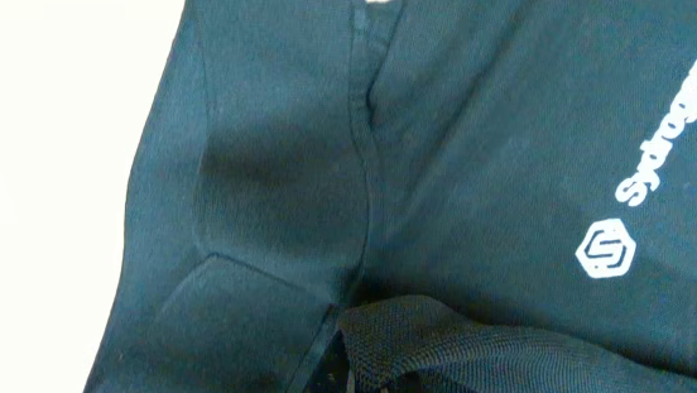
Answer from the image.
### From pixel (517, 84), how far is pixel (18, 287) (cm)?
Roughly 22.9 centimeters

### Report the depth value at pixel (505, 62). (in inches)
Roughly 6.3 inches

